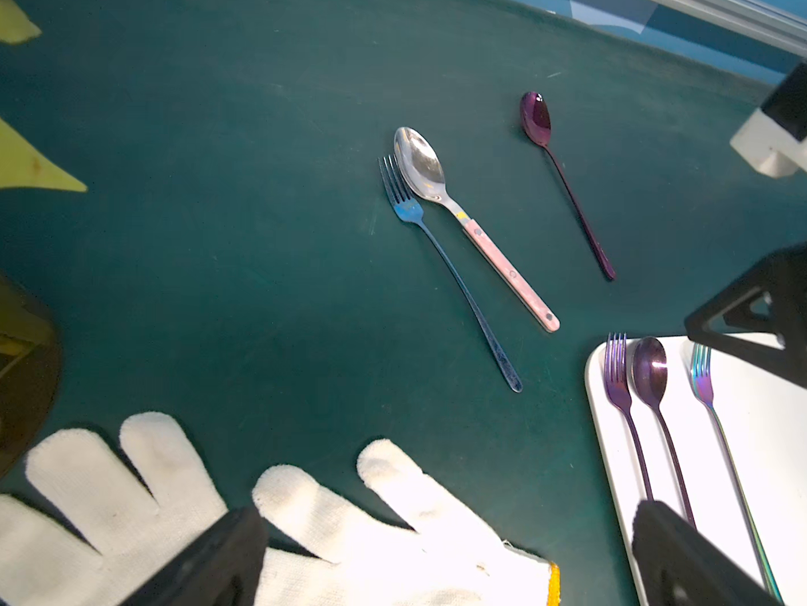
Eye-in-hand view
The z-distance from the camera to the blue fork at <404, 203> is 324 mm.
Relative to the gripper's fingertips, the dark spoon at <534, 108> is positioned 88 mm to the right, 60 mm up and 371 mm forward.
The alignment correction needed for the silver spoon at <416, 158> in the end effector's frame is 28 mm to the left and 30 mm up.
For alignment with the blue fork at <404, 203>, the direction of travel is left.
